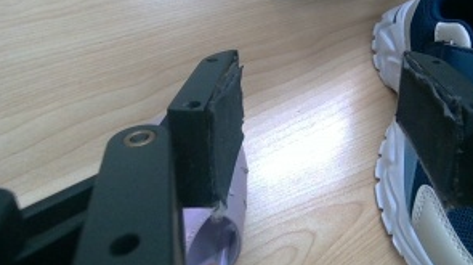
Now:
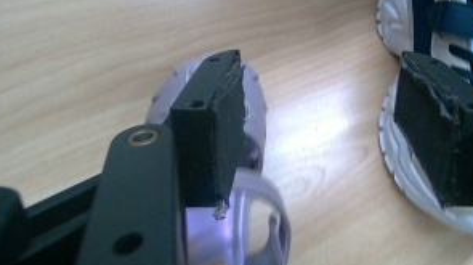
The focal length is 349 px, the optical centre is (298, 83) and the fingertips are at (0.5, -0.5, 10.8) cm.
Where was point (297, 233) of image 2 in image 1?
out of view
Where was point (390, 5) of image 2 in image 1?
[386, 34]
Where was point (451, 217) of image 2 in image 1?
out of view
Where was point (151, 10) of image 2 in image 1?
[123, 50]
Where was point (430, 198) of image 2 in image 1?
out of view
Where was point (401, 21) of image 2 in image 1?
[398, 54]
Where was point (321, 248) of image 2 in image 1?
out of view
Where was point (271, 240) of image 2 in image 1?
out of view
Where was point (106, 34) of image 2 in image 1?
[72, 81]
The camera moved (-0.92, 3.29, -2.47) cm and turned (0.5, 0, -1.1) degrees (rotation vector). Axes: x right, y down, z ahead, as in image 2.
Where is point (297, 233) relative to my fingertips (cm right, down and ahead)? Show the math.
In image 1: out of view, so can't triangulate
Depth: about 20.1 cm
Right of the camera = (x - centre x) * depth / focal length = (297 - 298) * 20.1 / 349 = -0.1 cm
Down from the camera = (y - centre y) * depth / focal length = (233 - 83) * 20.1 / 349 = 8.6 cm
From the fingertips = (right, down, depth) - fingertips = (-0.1, 8.6, 20.1) - (0.5, -0.5, 10.8) = (-0.6, 9.1, 9.3) cm
Between the fingers? no
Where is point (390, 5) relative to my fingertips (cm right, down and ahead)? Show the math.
In image 1: (386, 34)
Lens distortion: small
With the camera's turn undone = (386, 34) rotated by (-0.5, 0, 1.1) degrees = (387, 39)
Shift in y = 39 - 5 = 34 px
Pixels from centre = 39 - 83 = -44 px
Depth = (focal length * move down - pixels from centre * move ahead) / shift = (349 * 3.29 - (-44) * (-2.47)) / 34 = (1148.21 - 108.68) / 34 = 1039.53 / 34 = 30.6 cm
Right of the camera = (x - centre x) * depth / focal length = (390 - 298) * 30.6 / 349 = 8.1 cm
Down from the camera = (y - centre y) * depth / focal length = (5 - 83) * 30.6 / 349 = -6.8 cm
From the fingertips = (right, down, depth) - fingertips = (8.1, -6.8, 30.6) - (0.5, -0.5, 10.8) = (7.6, -6.3, 19.8) cm
Between the fingers? no
